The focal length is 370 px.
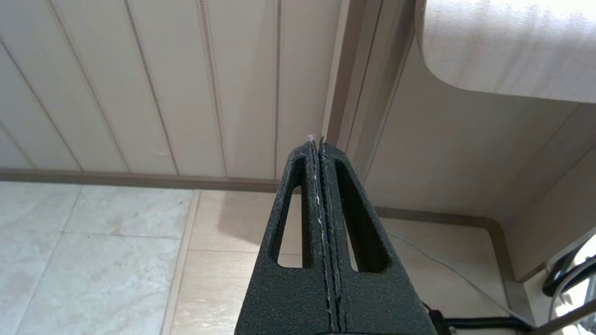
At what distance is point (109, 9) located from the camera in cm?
61.6

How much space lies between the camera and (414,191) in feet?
2.971

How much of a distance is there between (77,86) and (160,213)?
37.0cm

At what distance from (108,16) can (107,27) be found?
2.5 cm

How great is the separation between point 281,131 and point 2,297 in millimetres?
753

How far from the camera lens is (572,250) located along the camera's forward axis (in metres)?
0.775

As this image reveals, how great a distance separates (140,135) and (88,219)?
0.934 ft

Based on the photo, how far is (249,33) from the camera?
639 mm

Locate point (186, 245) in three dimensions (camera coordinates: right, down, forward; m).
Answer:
(-0.279, 0.193, 0.912)

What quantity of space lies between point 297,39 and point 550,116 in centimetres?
47.9

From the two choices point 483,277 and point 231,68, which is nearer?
point 231,68

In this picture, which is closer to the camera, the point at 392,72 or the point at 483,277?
the point at 392,72

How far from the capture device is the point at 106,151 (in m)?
0.937

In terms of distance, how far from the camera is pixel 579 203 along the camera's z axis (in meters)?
0.722

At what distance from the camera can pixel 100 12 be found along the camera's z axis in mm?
619

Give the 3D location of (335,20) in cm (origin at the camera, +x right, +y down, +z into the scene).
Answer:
(6.0, -24.4, 61.4)

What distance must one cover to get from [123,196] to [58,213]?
0.171 m

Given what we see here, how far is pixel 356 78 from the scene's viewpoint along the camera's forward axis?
2.146ft

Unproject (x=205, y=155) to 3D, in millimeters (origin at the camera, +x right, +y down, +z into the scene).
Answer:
(-236, -30, 925)

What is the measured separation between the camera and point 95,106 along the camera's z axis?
2.647 ft
